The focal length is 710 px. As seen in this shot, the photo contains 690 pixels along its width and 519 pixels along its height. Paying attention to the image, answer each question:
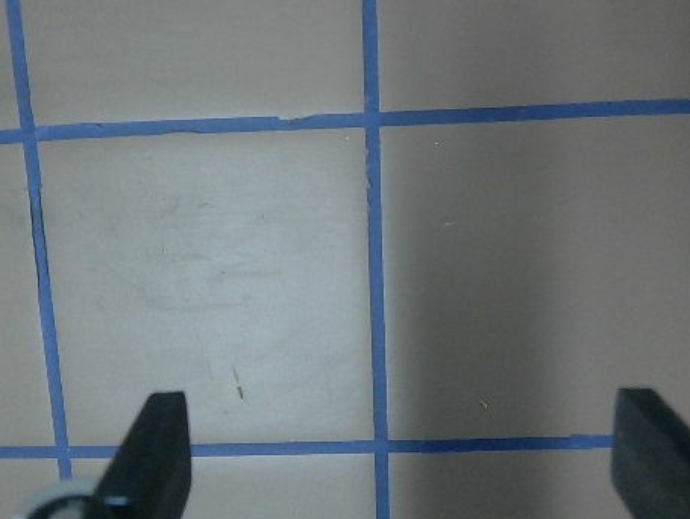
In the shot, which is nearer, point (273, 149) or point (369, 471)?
point (273, 149)

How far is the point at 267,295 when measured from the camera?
1.654 feet

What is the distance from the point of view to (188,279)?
19.85 inches

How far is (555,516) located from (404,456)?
0.398 ft

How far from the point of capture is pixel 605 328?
498 millimetres

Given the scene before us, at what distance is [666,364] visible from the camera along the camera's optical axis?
1.646 feet

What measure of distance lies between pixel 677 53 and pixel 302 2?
247 mm

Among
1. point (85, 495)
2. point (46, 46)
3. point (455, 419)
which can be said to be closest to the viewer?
point (85, 495)

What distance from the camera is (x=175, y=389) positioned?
0.52 meters

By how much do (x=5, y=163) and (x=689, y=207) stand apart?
0.47 metres

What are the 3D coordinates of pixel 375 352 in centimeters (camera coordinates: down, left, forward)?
(6.6, -2.2, 50.9)

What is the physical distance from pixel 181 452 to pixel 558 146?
0.39 m

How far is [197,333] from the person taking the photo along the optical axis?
20.17 inches

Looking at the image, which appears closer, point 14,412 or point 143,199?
point 143,199

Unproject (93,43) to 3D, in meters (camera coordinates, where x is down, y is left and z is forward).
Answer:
(-0.145, 0.169, 0.472)

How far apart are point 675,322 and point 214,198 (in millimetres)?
332

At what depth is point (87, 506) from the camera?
0.343ft

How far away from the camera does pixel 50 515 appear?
99 millimetres

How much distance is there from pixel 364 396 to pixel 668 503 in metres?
0.40

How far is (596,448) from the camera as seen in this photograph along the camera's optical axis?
0.52 meters

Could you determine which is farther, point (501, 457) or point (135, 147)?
point (501, 457)

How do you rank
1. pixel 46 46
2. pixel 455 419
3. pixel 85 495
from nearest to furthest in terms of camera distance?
pixel 85 495, pixel 46 46, pixel 455 419

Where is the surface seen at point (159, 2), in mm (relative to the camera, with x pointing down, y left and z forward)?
(-170, 123, 465)
